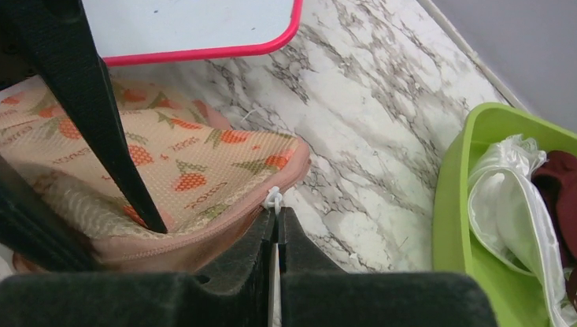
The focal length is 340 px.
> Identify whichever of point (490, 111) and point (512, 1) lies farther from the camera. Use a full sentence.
Of point (490, 111) and point (512, 1), the one with the larger depth is point (512, 1).
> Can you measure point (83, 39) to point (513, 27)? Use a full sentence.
A straight line from point (83, 39) to point (513, 27) would be 24.8 inches long.
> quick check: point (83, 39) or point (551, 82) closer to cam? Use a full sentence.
Between point (551, 82) and point (83, 39), the nearer to the camera turns out to be point (83, 39).
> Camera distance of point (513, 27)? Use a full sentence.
The estimated depth of point (513, 27) from the camera is 20.9 inches.
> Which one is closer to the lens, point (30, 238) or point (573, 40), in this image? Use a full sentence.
Of point (30, 238) and point (573, 40), the camera is closer to point (30, 238).
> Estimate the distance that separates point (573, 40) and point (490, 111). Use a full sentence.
A string stretched from point (573, 40) to point (490, 111) would measure 8.7 inches.
